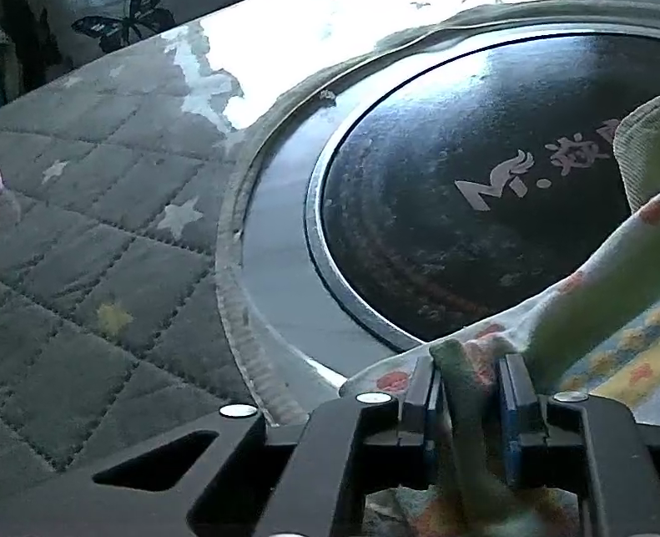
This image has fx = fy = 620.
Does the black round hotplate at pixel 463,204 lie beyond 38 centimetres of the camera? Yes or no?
no
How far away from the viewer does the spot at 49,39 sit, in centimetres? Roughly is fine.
about 144 centimetres
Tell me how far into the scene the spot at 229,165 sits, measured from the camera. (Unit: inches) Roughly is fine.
about 12 inches
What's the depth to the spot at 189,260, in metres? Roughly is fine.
about 0.27 metres
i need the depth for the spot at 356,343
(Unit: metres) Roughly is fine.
about 0.21 metres
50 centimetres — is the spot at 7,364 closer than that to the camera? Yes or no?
yes
